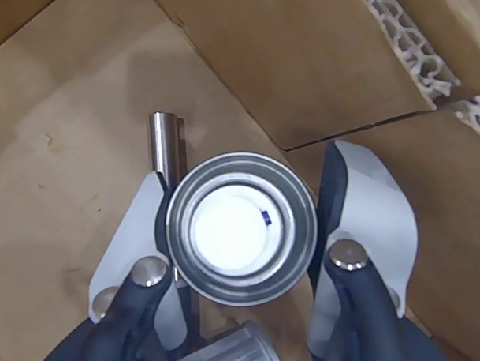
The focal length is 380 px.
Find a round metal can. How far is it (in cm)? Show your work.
Position in the image: (240, 223)
Opposite edges: (241, 152), (241, 305)
Span in the image = 305 − 152 = 153 px
Physical span ≈ 3.9 cm
Distance from the camera = focal length × physical span ÷ span in the image = 380 × 3.9 ÷ 153 = 9.7 cm
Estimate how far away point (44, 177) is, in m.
0.20
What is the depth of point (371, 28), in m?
0.07
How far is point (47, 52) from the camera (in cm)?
20.2
